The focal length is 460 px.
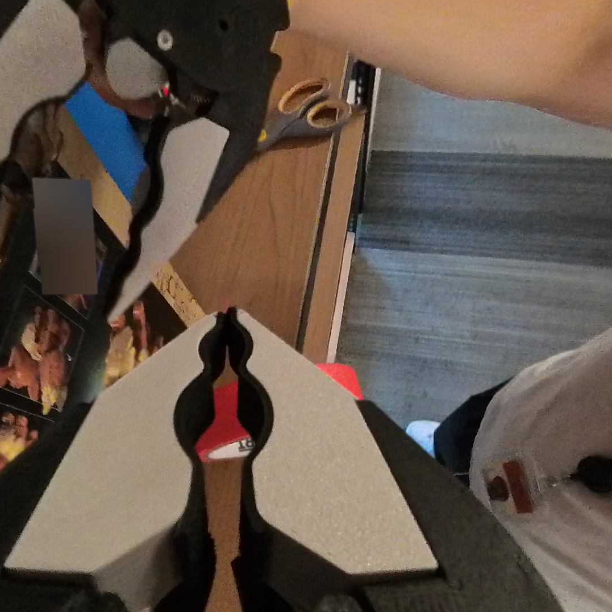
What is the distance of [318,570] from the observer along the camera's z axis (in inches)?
2.45

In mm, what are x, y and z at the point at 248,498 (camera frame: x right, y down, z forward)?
(-10, 32, 71)

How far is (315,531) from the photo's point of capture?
0.220ft

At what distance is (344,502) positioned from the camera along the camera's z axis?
0.073 meters

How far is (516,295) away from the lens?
5.740ft

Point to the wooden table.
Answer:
(263, 225)

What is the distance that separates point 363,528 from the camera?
0.069 meters

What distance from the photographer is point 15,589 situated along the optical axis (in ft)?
0.173

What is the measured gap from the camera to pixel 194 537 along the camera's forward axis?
68mm

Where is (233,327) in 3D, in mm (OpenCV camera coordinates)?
(-20, 7, 122)

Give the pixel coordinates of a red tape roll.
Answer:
(219,429)

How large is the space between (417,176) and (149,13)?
191.5 cm

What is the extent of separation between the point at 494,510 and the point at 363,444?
53.4 centimetres

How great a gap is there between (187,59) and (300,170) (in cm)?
37.2

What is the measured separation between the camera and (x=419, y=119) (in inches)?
82.69
